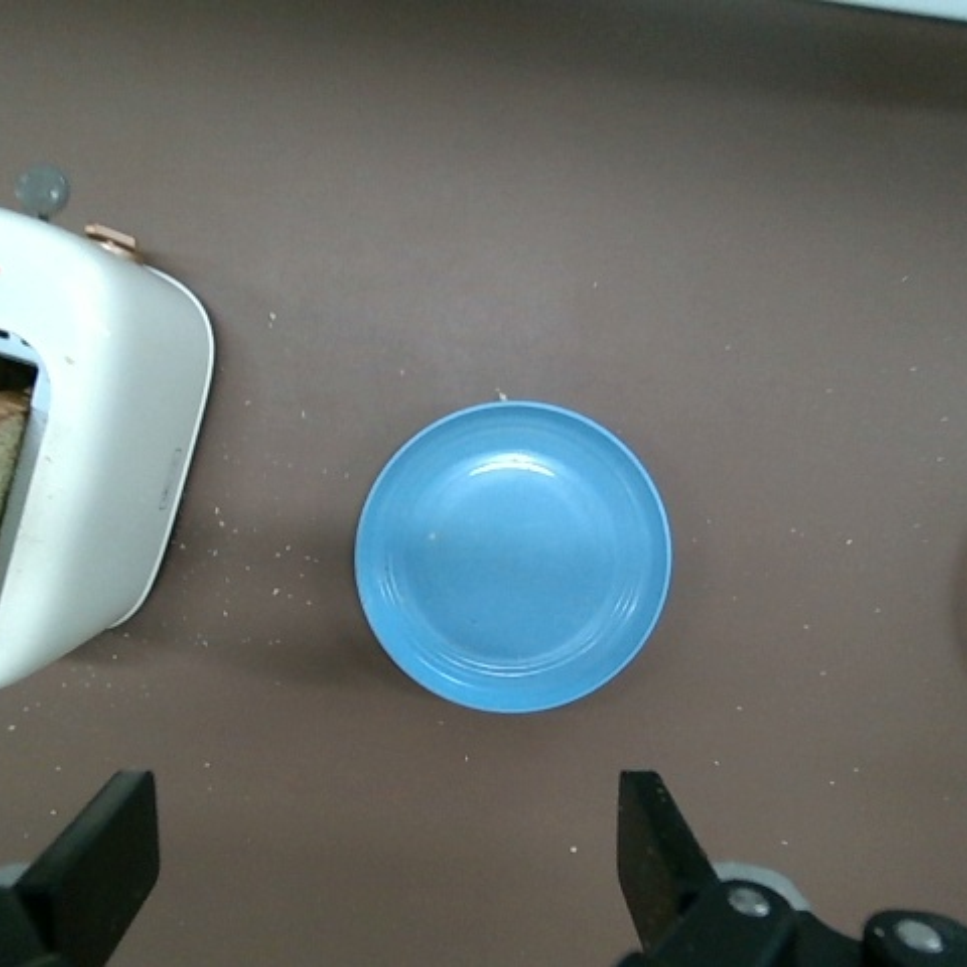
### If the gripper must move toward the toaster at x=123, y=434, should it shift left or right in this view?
Left.

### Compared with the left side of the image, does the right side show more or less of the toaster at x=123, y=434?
Less.

